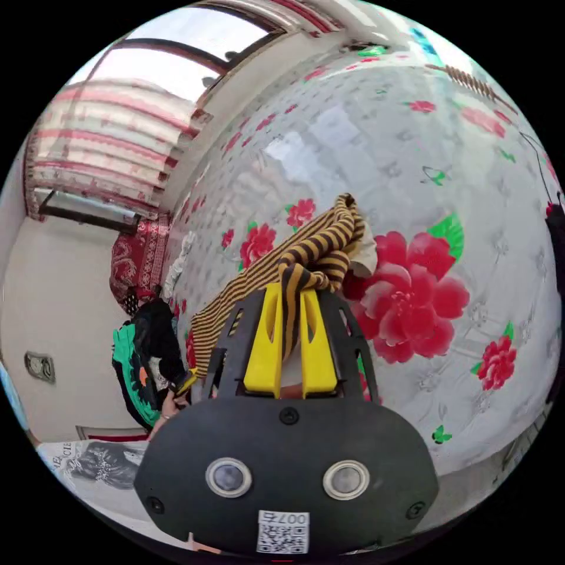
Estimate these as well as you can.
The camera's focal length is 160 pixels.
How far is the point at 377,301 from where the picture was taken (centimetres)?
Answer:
22.3 cm, roughly.
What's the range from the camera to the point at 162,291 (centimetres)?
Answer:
The point at 162,291 sits about 123.0 cm away.
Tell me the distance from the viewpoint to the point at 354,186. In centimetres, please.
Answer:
Maybe 27.1 cm.
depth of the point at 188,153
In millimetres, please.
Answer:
Estimated at 1023 mm.
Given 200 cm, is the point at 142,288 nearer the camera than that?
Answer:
yep
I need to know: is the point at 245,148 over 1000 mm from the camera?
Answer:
nope
